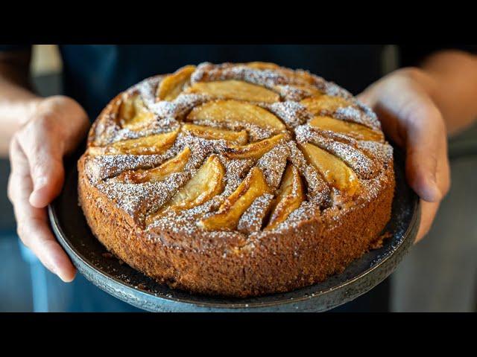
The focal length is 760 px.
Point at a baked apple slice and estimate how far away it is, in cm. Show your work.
Pixel: (235, 114)
Edges: (192, 109), (284, 124)
Apparent size = √((284 − 192)² + (124 − 109)²) = 93 px
Real size ≈ 7.5 cm
Depth = focal length × real size / apparent size = 760 × 7.5 / 93 = 61.3 cm
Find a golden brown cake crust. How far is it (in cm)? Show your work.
Pixel: (235, 248)
Edges: (80, 201), (393, 190)
Apparent size = √((393 − 80)² + (201 − 190)²) = 313 px
Real size ≈ 22.4 cm
Depth = focal length × real size / apparent size = 760 × 22.4 / 313 = 54.4 cm
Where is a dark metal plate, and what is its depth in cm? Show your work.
Pixel: (179, 300)
Edges: (72, 261), (400, 258)
Apparent size = √((400 − 72)² + (261 − 258)²) = 328 px
Real size ≈ 23.4 cm
Depth = focal length × real size / apparent size = 760 × 23.4 / 328 = 54.2 cm
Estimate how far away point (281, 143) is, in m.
0.583
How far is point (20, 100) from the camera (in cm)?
71.8
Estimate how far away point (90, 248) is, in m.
0.568
